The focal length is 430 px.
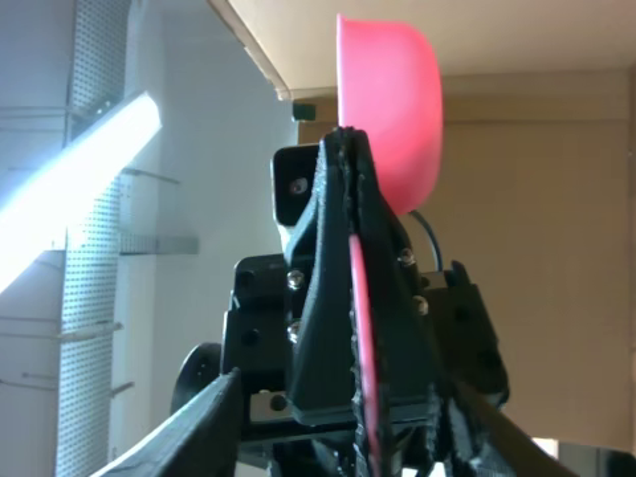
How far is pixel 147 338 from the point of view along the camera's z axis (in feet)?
9.047

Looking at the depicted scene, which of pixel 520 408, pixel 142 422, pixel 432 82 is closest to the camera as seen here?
pixel 432 82

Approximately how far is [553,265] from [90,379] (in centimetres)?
236.2

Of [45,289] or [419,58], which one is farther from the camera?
[45,289]

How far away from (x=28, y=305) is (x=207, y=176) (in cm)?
119.7

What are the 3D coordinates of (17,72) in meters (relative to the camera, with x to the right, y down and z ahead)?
(-1.537, -0.855, 2.278)

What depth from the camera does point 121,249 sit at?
254.5 centimetres

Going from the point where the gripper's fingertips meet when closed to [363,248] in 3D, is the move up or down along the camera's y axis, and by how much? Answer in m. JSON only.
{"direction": "up", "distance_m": 0.032}

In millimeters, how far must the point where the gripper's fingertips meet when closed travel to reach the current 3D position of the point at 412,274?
65

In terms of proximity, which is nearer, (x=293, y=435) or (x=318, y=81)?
(x=293, y=435)

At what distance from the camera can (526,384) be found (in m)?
0.883

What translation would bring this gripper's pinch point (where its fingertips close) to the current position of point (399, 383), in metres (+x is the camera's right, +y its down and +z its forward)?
(0.018, 0.006, 0.025)

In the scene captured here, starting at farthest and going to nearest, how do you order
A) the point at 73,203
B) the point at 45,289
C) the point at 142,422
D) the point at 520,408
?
the point at 142,422 > the point at 45,289 > the point at 73,203 > the point at 520,408

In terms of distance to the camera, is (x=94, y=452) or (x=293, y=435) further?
(x=94, y=452)

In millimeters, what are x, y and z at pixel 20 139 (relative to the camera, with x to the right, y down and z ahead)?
(-1508, -502, 2256)

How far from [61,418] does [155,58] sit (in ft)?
7.007

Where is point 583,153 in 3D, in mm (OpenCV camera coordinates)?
(564, -181, 874)

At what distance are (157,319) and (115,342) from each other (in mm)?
356

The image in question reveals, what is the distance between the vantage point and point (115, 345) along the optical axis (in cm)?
251.6

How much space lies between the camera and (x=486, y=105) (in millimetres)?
934

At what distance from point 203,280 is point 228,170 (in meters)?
0.720

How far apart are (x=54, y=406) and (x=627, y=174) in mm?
2545

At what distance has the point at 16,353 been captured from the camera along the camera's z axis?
2257mm

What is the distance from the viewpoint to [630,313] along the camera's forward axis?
2.728 feet

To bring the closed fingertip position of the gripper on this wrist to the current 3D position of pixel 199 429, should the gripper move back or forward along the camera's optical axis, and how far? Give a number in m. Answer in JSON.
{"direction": "back", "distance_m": 0.026}

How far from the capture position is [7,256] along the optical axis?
166.0cm

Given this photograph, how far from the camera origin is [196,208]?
2824mm
